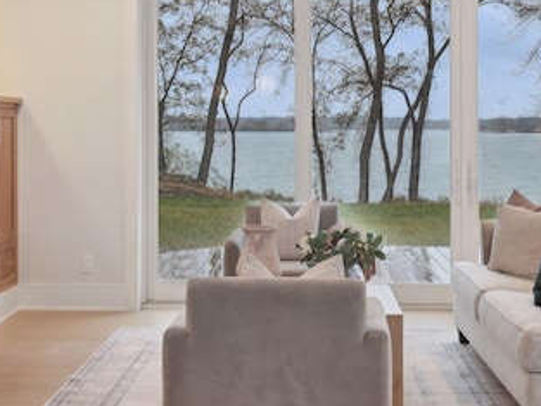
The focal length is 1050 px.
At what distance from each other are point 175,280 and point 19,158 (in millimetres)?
1375

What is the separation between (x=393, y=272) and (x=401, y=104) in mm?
1190

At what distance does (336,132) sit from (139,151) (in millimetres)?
1374

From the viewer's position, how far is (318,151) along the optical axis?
7.42 metres

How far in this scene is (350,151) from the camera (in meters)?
7.40

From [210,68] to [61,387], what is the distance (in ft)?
9.72

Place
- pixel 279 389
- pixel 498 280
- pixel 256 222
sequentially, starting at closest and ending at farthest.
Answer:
1. pixel 279 389
2. pixel 498 280
3. pixel 256 222

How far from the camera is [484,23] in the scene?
23.9 feet

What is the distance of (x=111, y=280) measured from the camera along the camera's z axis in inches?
292

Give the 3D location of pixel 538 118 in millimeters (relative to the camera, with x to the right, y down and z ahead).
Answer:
(1885, -593, 7266)

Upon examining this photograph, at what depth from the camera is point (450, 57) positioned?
7.30m

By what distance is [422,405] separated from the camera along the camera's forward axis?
483 cm

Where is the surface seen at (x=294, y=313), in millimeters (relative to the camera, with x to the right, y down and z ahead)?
(82, 369, 3548)

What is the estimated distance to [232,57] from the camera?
24.6ft

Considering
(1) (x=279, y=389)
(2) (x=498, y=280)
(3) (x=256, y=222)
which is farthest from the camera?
(3) (x=256, y=222)

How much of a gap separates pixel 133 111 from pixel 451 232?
236 cm

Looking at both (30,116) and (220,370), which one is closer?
(220,370)

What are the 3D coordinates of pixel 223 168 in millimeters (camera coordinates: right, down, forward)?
(-329, -247, 7537)

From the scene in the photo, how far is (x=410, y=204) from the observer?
7.39m

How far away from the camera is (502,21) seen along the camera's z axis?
726 cm

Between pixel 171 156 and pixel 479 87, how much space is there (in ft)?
7.35

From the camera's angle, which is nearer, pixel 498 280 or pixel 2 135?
pixel 498 280

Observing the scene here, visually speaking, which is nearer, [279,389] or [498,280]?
[279,389]
